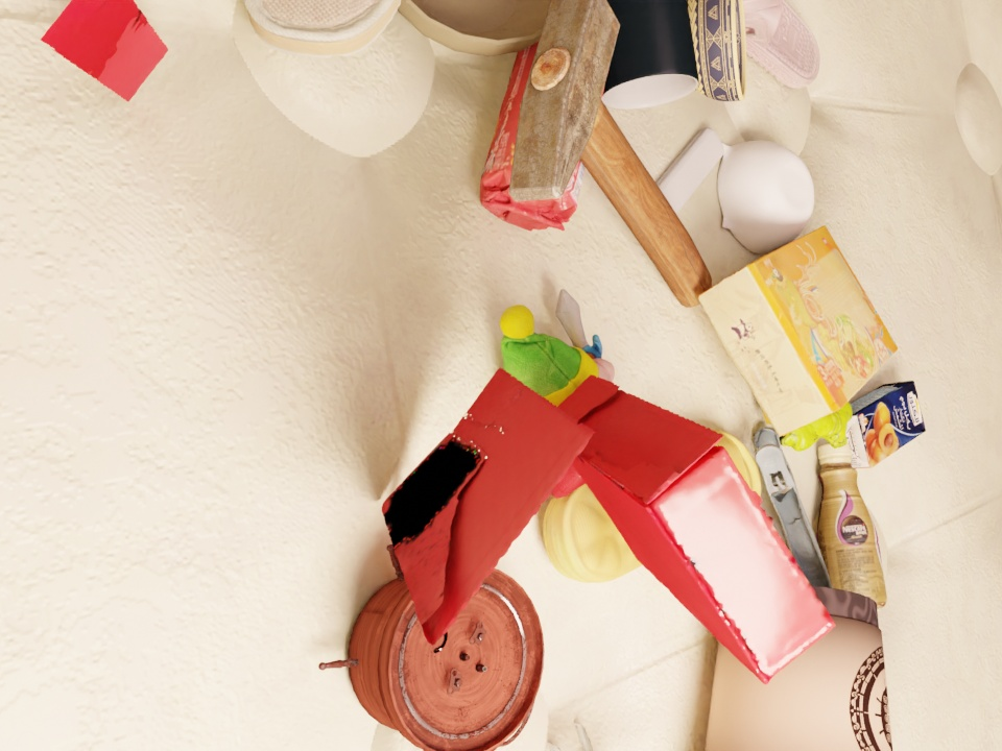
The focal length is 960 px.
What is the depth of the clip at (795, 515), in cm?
88.0
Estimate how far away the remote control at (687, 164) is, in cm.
88.8
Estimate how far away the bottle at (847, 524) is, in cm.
95.8
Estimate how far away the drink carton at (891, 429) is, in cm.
103.2
